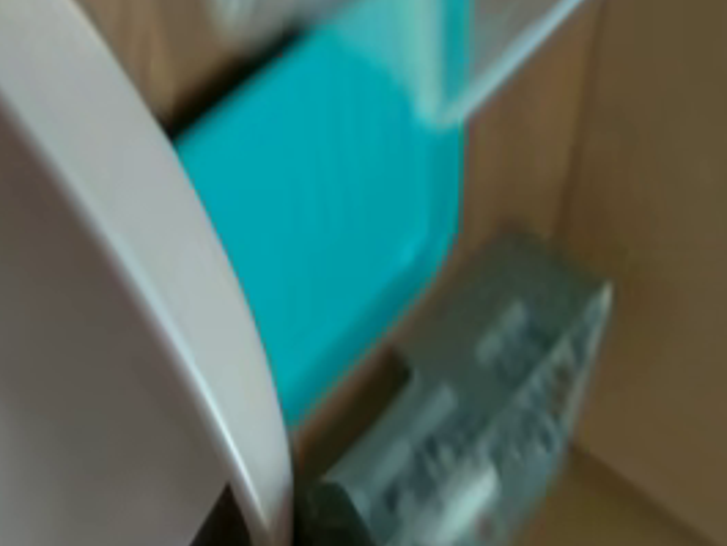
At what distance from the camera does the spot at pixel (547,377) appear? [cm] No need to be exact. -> around 80 centimetres
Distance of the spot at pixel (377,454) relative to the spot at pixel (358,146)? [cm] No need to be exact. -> around 30 centimetres
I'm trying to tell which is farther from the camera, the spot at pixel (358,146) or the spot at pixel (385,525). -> the spot at pixel (385,525)
